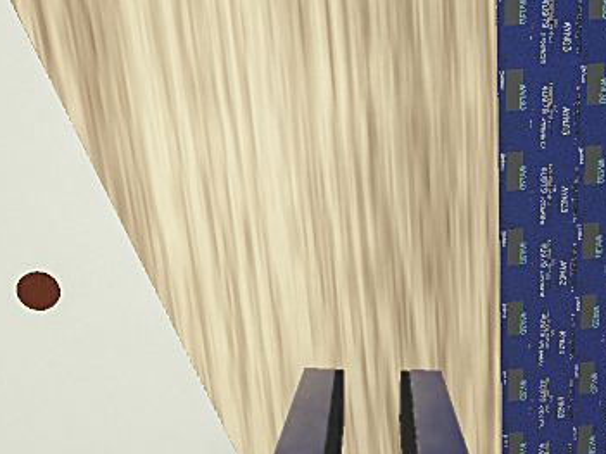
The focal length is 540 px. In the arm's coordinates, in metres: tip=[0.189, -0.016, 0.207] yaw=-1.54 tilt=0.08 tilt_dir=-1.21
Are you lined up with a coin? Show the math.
Coin: at (38, 290)
Where the gripper would land: (346, 183)
Offset right in the picture ~ -0.168 m
Offset up in the picture ~ -0.059 m
Picture right, in the arm's axes = (cos(yaw), sin(yaw)) = (cos(-1.54), sin(-1.54)) = (0.031, -1.000)
Picture up, in the arm's axes = (-sin(yaw), cos(yaw)) = (1.000, 0.031)
Move = offset right * picture right + offset up * picture up = -0.168 * (0.031, -1.000) + (-0.059) * (1.000, 0.031) = (-0.064, 0.166) m
New position = tip + move = (0.189, -0.016) + (-0.064, 0.166) = (0.125, 0.150) m
Distance to move = sqrt((-0.064)**2 + 0.166**2) = 0.178 m
Lined up (within 0.02 m)? 0.178 >= 0.02, so no
